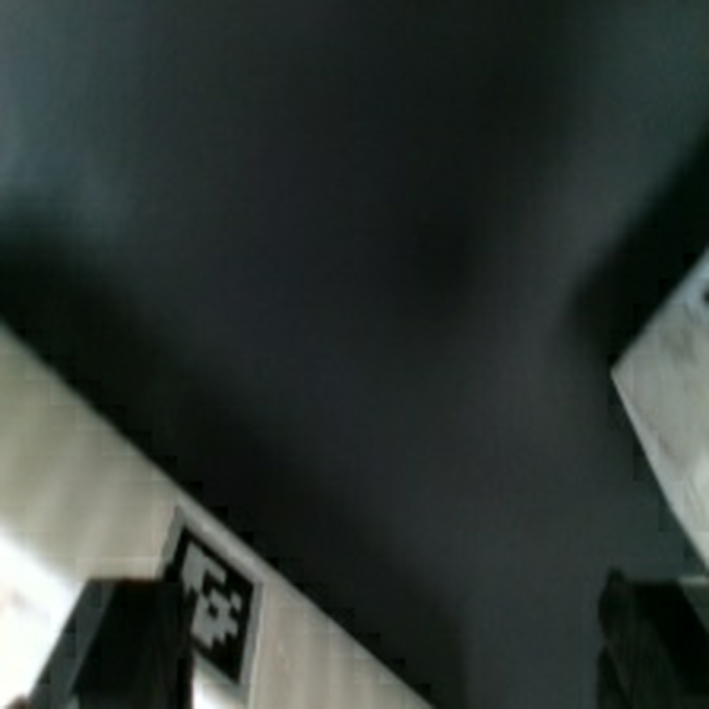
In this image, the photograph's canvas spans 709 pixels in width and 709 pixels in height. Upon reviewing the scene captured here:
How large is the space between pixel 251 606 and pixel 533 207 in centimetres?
8.8

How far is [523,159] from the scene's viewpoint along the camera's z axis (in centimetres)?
11.6

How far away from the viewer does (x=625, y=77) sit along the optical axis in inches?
4.44

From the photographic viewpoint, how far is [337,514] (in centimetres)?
13.4

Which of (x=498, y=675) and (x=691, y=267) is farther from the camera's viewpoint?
(x=498, y=675)

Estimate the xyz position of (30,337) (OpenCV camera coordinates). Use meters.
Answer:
(-0.079, -0.002, 0.120)

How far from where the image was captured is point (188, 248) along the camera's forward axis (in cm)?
11.7

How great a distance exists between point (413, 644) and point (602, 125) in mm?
91

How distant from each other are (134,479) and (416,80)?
0.085m

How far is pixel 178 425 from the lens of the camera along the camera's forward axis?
4.98 inches

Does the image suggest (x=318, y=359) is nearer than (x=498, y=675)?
Yes

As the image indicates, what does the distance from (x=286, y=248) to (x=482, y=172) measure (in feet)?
0.154

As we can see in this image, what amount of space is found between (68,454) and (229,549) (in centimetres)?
3.9

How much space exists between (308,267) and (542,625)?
89 mm

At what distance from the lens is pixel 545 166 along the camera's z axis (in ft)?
0.382

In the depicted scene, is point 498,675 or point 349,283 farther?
point 498,675

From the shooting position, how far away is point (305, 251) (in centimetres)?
11.9

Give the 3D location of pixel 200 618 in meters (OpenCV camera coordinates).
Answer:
(-0.036, 0.034, 0.114)

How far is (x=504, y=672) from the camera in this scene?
0.483 ft

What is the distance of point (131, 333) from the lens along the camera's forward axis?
0.121m

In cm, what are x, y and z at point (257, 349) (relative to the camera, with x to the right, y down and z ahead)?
(-2.5, 0.0, 12.3)
